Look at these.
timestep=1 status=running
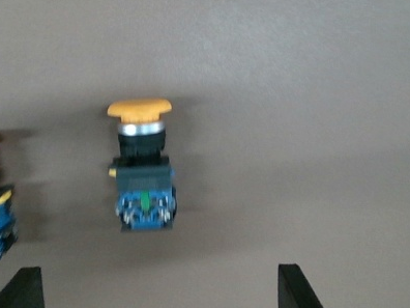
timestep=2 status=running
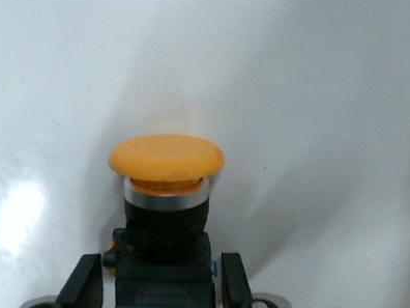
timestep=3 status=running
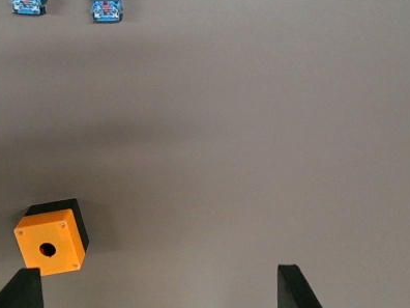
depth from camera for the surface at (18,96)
About 52.3cm from the camera.
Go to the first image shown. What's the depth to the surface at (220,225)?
About 28.6cm.
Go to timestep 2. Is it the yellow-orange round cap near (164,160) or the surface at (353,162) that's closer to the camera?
Pretty sure it's the yellow-orange round cap near (164,160).
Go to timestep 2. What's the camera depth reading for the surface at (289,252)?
The depth is 18.8cm.
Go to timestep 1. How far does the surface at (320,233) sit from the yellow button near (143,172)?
13.6cm
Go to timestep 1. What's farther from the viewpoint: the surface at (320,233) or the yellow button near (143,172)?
Farther: the surface at (320,233)
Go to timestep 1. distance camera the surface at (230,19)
About 25.9cm from the camera.
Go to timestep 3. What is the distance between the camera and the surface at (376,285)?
Around 67.7cm.
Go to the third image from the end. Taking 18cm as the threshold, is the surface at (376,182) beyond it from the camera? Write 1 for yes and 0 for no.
1
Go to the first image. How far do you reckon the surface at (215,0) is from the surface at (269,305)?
About 21.7cm.
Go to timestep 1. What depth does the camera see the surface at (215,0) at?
Estimated at 25.6cm.
